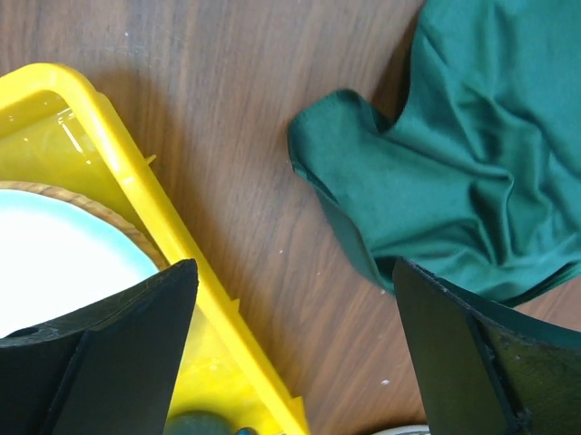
Prompt: Guess how far the spot at pixel (195, 20) is from the lens. In cm, please. Roughly is fine.
Response: 21

Prompt: What depth would a depth sensor at the camera report for the spot at pixel (351, 421)? In cm, please. Roughly is fine.
Response: 37

Prompt: Need to know the nearer one: the spot at pixel (359, 93) or the spot at pixel (146, 199).
Response: spot at pixel (146, 199)

Prompt: Camera-to-spot at pixel (241, 201) range? In cm, please. Roughly is fine.
Response: 26

Prompt: The spot at pixel (531, 413) is how far from the camera? In cm, please. Roughly is fine.
Response: 6

Prompt: What's the camera's distance to the spot at pixel (440, 97)? In cm, please. Roughly is fine.
Response: 24

